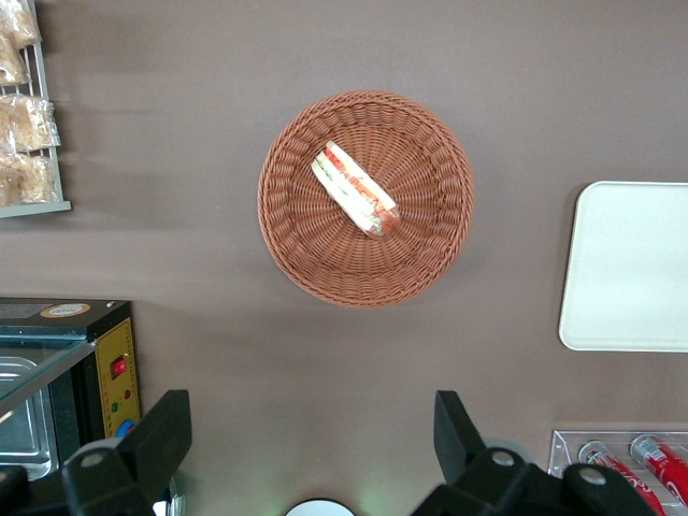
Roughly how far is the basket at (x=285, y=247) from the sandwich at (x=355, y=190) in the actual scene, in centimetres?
Roughly 14.3 centimetres

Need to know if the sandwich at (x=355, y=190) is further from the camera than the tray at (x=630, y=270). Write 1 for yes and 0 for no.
0

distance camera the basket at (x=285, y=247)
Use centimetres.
Roughly 59.5 centimetres

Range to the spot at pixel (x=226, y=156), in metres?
Roughly 0.605 metres

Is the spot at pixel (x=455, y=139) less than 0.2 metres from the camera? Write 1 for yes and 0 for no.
0

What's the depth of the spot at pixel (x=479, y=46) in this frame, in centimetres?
Roughly 57.3 centimetres

